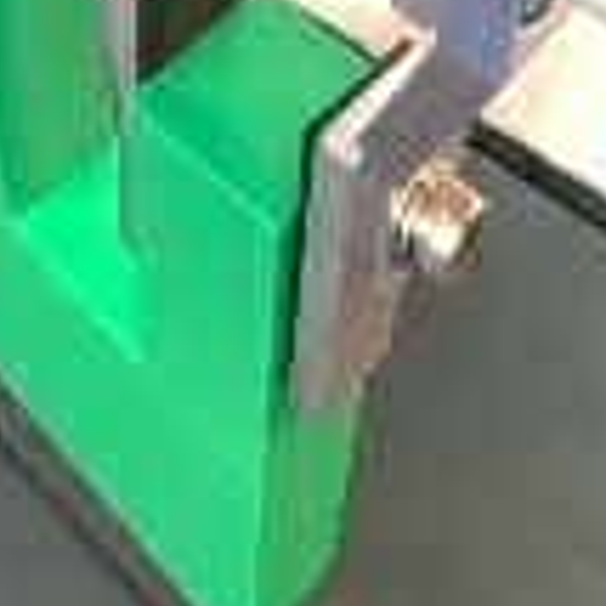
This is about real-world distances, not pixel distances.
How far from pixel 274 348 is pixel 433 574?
0.786 ft

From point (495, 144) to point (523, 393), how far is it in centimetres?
7.2

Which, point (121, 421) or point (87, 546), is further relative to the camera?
point (87, 546)

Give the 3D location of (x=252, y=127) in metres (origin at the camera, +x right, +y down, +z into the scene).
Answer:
(-0.008, -0.019, 0.137)

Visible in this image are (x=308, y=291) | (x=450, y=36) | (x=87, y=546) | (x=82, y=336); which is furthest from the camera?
(x=87, y=546)

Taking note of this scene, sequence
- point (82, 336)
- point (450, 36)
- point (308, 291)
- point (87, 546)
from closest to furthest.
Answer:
point (450, 36)
point (308, 291)
point (82, 336)
point (87, 546)

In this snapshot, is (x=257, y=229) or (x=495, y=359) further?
(x=495, y=359)

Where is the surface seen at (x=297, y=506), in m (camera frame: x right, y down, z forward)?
(-0.001, 0.030, 0.175)

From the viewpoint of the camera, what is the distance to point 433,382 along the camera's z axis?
0.36 metres

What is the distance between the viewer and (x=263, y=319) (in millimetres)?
136

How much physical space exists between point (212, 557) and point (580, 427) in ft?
0.66

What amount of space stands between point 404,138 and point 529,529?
25.4cm

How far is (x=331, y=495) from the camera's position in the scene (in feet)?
0.61

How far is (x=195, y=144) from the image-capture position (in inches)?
5.28

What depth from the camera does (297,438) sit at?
0.16m

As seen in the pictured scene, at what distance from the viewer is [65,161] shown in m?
0.20

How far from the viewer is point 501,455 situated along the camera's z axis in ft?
1.16

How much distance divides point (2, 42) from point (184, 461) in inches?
2.75

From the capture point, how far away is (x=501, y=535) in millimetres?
352

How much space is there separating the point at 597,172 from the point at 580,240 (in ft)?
0.07

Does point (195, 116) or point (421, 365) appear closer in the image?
point (195, 116)

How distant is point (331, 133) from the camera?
0.12 meters

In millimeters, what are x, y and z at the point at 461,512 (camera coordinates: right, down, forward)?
(63, 63, 358)
